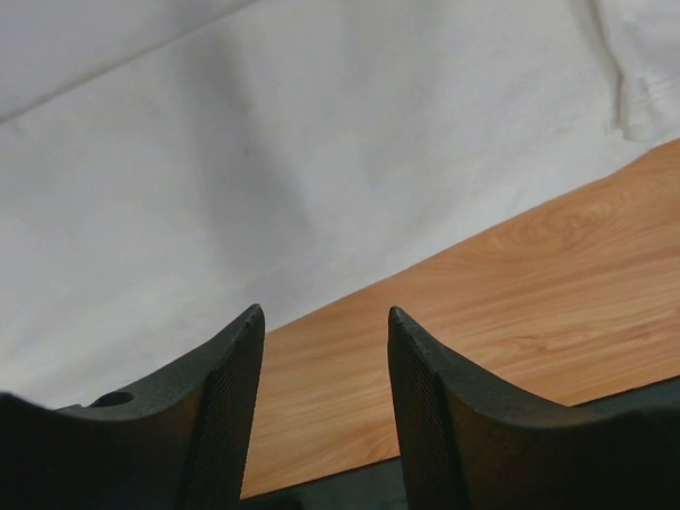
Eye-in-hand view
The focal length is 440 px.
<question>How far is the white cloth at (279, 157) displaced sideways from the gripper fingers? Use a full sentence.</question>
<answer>In the left-right direction, the white cloth at (279, 157) is displaced from the claw by 1.9 centimetres left.</answer>
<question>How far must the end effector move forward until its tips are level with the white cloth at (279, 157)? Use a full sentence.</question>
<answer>The axial distance from the jaws to the white cloth at (279, 157) is 6.5 centimetres.</answer>
